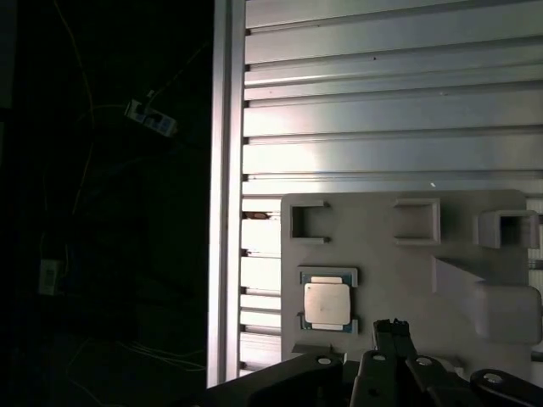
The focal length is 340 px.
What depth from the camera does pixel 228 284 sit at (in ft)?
1.150

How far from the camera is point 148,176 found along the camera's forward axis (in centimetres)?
124.6

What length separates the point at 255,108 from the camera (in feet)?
1.149

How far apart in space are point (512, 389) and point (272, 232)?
0.263m

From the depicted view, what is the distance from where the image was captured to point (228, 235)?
0.353 m

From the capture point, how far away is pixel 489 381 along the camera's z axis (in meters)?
0.091

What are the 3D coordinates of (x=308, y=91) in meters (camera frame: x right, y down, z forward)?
(0.039, -0.120, 0.337)

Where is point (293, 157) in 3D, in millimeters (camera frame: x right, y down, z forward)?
(24, -53, 339)

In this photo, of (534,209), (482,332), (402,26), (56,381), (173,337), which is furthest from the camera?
(56,381)

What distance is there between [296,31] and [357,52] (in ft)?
0.220

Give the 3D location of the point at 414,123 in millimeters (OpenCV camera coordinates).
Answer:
(135, -81, 312)

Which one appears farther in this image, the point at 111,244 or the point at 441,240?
the point at 111,244

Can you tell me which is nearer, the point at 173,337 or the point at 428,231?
the point at 428,231

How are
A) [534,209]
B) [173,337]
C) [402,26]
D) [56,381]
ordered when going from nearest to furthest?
1. [534,209]
2. [402,26]
3. [173,337]
4. [56,381]

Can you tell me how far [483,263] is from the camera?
0.289m

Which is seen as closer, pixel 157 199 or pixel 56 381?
pixel 157 199

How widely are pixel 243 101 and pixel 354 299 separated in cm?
22.9

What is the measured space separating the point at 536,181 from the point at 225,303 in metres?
0.311

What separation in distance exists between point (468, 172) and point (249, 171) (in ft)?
0.677

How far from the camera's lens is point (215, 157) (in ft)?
1.169

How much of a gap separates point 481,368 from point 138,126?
1272 millimetres

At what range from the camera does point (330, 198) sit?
12.71 inches

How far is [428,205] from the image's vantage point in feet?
0.912
